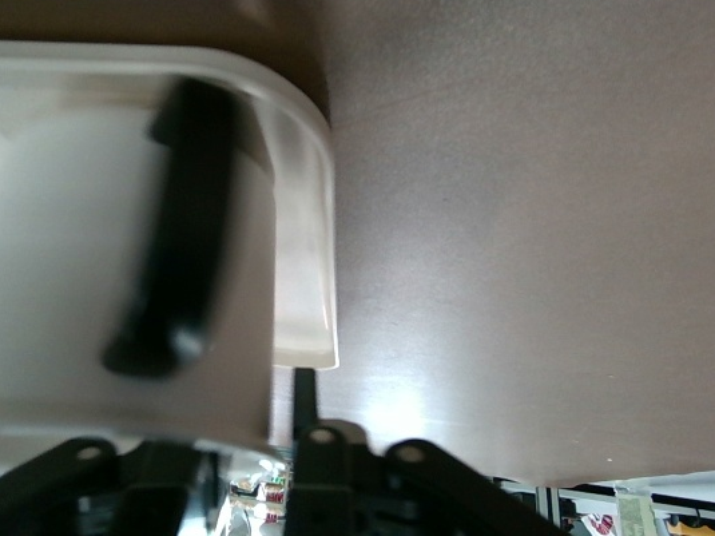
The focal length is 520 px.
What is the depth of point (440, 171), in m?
0.163
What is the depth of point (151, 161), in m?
0.131
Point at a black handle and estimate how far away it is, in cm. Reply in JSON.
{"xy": [162, 336], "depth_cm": 10.9}
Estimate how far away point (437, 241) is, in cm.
20.5
